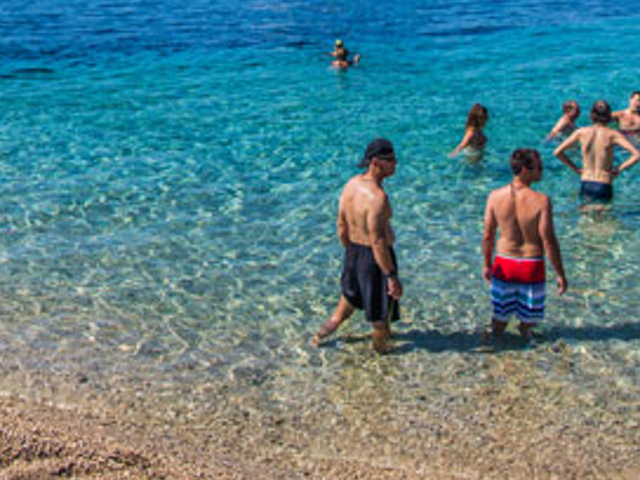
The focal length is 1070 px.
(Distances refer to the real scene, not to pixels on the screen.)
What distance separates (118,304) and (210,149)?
21.4ft

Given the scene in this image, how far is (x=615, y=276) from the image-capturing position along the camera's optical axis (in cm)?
1025

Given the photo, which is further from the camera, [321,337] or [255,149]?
[255,149]

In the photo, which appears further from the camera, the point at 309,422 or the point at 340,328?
the point at 340,328

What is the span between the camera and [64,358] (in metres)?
8.87

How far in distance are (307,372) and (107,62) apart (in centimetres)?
1980

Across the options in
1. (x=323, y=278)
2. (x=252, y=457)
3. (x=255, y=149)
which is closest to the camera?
(x=252, y=457)

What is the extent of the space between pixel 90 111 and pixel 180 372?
1200cm

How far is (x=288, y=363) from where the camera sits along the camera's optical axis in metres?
8.61

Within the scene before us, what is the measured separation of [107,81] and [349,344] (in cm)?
1609

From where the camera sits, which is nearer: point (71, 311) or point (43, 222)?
point (71, 311)

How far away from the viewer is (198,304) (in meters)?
9.91

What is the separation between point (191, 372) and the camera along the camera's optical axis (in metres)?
8.53

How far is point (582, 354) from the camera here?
336 inches

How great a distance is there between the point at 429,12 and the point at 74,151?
25.4 metres

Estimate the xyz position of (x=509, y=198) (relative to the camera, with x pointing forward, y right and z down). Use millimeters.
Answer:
(7789, 1389, -304)

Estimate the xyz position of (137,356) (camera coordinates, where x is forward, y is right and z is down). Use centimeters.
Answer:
(887, -146, 93)

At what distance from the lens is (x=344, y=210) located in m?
8.10

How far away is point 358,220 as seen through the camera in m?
7.94

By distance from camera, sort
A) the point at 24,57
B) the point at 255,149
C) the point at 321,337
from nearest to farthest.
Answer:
the point at 321,337, the point at 255,149, the point at 24,57

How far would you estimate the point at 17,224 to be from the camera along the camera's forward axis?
12451 mm

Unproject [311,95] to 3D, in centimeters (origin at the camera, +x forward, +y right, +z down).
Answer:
(2145, -15, -291)

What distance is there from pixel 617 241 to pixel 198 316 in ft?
15.0
